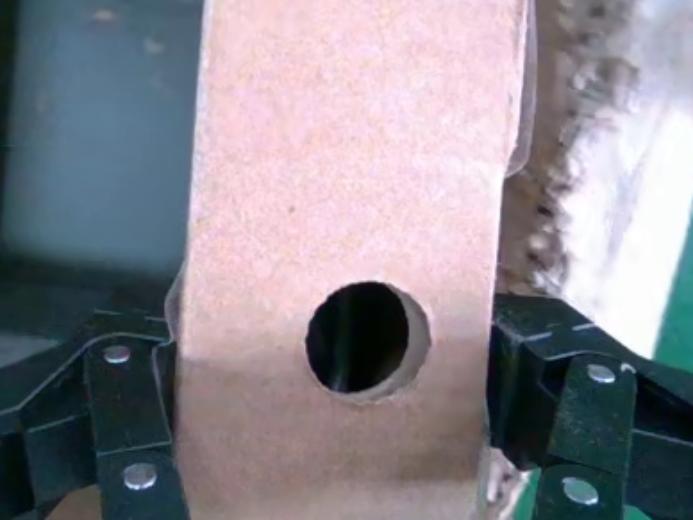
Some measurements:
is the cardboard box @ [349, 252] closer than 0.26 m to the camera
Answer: yes
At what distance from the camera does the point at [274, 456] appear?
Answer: 0.126 m
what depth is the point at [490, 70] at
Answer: 0.126 m
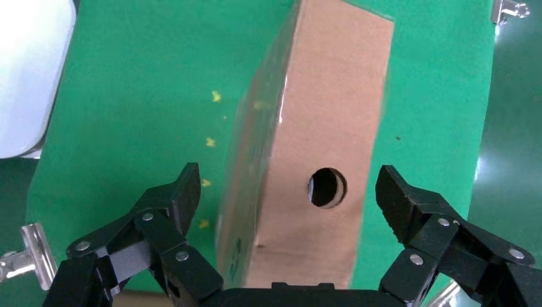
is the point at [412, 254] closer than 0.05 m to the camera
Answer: no
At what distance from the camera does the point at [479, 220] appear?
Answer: 0.444 m
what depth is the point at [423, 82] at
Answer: 0.439 m
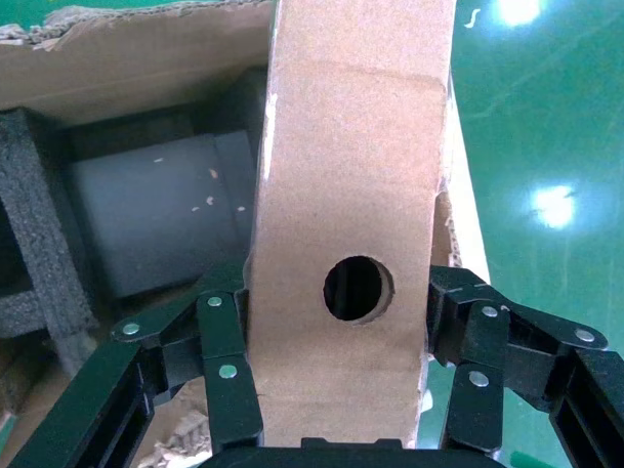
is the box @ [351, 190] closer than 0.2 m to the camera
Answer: yes
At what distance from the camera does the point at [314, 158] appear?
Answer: 0.119 m
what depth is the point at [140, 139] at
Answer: 0.523 m
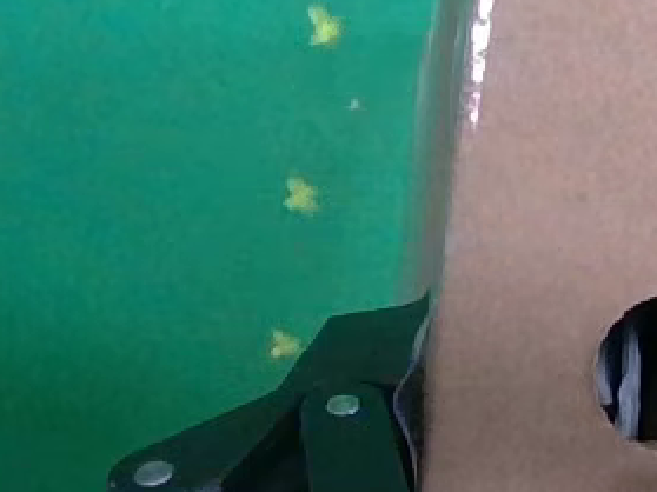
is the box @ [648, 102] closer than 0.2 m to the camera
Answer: yes
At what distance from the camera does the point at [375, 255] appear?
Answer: 0.379 m
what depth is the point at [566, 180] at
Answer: 0.120 m
